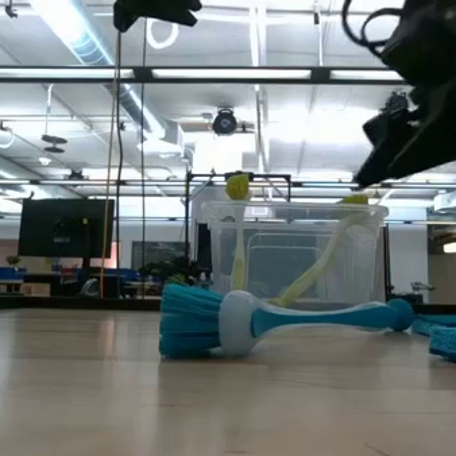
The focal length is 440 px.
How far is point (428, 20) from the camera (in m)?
0.338
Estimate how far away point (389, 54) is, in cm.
37.5
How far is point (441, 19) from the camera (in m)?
0.329
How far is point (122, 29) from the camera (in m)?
0.565
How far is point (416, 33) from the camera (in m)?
0.343
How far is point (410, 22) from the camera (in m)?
0.353
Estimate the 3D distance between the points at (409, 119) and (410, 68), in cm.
4.6
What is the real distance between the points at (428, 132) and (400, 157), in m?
0.028
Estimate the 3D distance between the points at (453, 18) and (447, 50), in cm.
2.4
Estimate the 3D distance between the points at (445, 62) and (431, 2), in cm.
8.7
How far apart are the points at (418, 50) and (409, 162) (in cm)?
9.8
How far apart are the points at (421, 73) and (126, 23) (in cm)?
37.9
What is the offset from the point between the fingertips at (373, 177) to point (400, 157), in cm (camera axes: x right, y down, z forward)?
1.4, -1.1, -2.6
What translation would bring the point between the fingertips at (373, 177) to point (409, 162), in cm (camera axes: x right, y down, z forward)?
2.2, -0.8, -2.4
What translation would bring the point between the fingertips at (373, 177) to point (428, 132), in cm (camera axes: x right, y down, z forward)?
3.5, -2.9, -2.7
